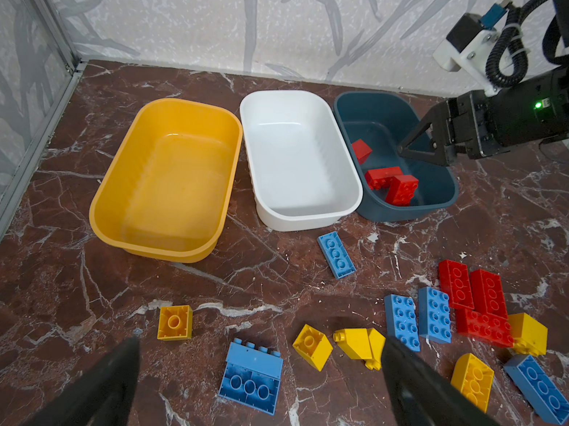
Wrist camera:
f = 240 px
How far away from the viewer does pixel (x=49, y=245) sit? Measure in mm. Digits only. 303
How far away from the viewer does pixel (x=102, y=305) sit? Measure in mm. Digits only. 287
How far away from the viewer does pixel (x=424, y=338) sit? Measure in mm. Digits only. 364
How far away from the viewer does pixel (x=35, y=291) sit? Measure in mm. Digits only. 276
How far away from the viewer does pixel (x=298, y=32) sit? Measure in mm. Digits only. 532
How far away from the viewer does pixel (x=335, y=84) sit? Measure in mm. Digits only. 634
